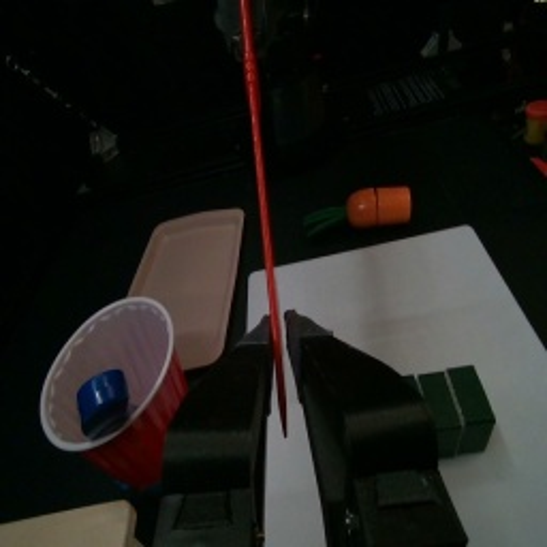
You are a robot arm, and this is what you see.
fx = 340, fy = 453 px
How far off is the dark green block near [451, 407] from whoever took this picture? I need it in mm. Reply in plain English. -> Its depth is about 243 millimetres.
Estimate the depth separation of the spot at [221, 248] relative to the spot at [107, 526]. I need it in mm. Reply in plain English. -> The spot at [221, 248] is farther by 294 millimetres.
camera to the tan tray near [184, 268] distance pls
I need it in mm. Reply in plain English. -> Estimated at 462 millimetres.
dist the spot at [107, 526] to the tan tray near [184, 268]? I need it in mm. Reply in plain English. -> They're about 310 millimetres apart.
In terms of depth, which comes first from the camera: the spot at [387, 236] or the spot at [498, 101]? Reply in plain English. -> The spot at [387, 236] is closer.
